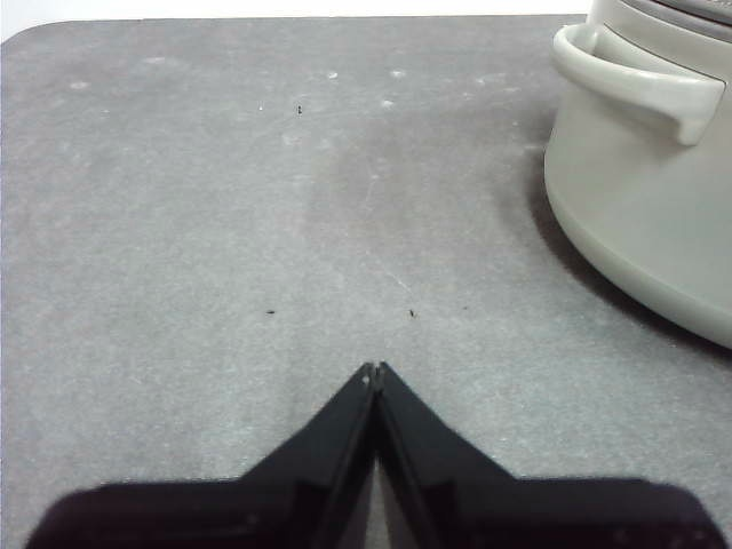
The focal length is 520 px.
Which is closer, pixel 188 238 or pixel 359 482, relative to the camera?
pixel 359 482

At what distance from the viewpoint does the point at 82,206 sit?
1.099ft

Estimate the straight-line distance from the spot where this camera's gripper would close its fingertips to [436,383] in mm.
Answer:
107

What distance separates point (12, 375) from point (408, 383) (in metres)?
0.178

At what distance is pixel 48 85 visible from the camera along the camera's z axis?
1.593 feet

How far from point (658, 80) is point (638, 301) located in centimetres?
11.3

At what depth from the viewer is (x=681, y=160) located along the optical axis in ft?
0.669

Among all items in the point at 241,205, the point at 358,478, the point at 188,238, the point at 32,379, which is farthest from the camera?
the point at 241,205

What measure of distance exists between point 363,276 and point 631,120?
0.148 meters

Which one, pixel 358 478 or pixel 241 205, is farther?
pixel 241 205

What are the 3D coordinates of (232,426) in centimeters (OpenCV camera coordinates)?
(-5.9, 6.3, 21.6)

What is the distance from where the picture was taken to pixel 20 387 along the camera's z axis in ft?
0.754

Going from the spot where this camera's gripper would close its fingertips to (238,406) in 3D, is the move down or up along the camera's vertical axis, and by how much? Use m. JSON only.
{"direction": "down", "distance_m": 0.030}

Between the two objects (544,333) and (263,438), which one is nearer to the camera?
(263,438)

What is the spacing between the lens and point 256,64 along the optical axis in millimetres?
532

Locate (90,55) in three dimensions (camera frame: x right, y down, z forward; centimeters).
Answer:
(-29.9, -23.2, 54.9)

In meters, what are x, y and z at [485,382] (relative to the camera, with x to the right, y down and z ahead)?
(0.050, 0.048, 0.234)

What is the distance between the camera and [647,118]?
205 mm

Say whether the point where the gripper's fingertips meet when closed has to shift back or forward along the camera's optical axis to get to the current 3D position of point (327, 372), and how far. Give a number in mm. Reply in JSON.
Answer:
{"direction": "forward", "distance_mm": 104}

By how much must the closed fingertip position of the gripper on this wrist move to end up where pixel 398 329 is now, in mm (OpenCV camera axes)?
(12, 0, 125)

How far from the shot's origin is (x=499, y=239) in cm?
31.3

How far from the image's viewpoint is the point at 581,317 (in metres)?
0.265

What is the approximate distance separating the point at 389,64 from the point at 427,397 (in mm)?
408

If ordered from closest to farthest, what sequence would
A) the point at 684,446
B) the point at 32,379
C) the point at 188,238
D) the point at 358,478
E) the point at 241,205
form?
the point at 358,478 → the point at 684,446 → the point at 32,379 → the point at 188,238 → the point at 241,205

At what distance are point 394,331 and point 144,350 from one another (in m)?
0.119

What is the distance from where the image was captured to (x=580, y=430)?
216 mm

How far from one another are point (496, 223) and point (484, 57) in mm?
301
